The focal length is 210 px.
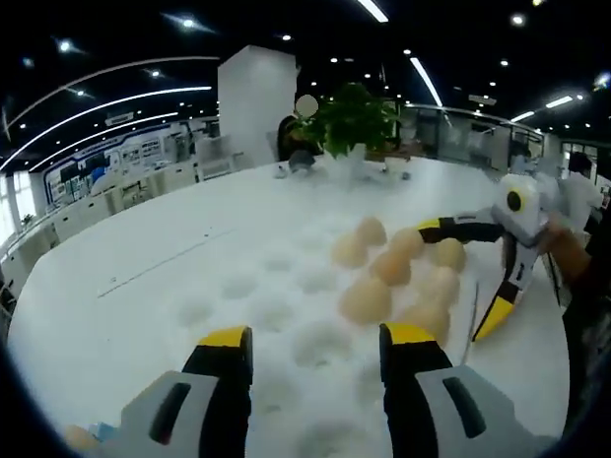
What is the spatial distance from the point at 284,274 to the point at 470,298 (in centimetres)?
18.5

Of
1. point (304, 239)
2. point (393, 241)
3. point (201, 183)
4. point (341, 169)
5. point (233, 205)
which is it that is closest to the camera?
point (393, 241)

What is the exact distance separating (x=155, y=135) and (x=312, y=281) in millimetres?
5495

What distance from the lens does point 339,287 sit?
17.8 centimetres

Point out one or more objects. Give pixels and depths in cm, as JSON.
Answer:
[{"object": "table", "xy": [134, 256], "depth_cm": 29.8}]

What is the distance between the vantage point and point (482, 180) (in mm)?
783

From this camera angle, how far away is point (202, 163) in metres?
2.29

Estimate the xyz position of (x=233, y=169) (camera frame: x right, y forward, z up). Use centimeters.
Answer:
(-97.6, 261.4, 79.3)

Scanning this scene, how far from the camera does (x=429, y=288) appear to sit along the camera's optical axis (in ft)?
0.49

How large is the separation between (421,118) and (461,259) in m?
5.94

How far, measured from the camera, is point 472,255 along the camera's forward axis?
0.640ft

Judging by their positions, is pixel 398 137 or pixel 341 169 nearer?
pixel 341 169

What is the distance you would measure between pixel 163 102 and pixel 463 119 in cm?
746.1

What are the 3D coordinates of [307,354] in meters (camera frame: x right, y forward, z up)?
(0.001, 0.120, -0.082)

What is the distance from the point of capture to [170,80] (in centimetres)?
276.8

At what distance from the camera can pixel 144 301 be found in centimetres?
19.7

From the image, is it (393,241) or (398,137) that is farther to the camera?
(398,137)

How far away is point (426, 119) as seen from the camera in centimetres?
432.2
